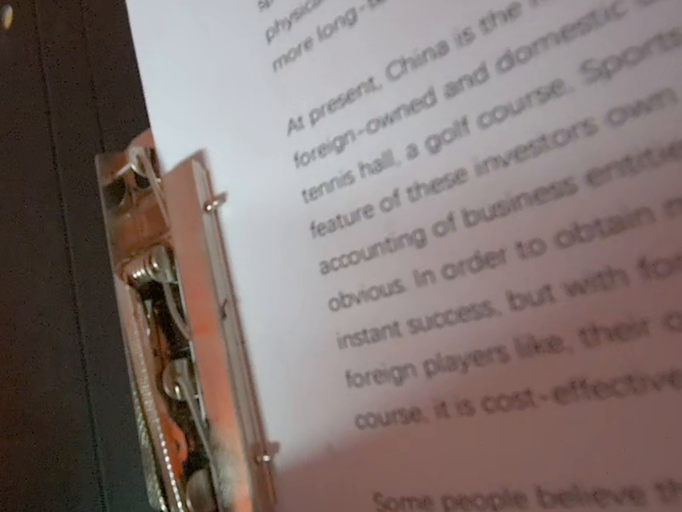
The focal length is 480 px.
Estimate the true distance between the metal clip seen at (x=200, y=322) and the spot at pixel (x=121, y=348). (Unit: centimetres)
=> ~2.8 cm
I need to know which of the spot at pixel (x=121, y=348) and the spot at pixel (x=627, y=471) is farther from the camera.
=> the spot at pixel (x=121, y=348)
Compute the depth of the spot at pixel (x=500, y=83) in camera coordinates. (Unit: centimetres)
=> ~8.5 cm
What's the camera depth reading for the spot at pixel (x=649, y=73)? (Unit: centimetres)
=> ~8.0 cm
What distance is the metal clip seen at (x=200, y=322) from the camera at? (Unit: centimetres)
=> ~10.0 cm
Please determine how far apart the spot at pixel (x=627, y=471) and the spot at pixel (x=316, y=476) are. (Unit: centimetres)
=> ~4.8 cm
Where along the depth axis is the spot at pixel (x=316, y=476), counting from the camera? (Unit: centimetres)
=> ~9.2 cm
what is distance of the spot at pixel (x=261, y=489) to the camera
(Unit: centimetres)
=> ~9.4 cm
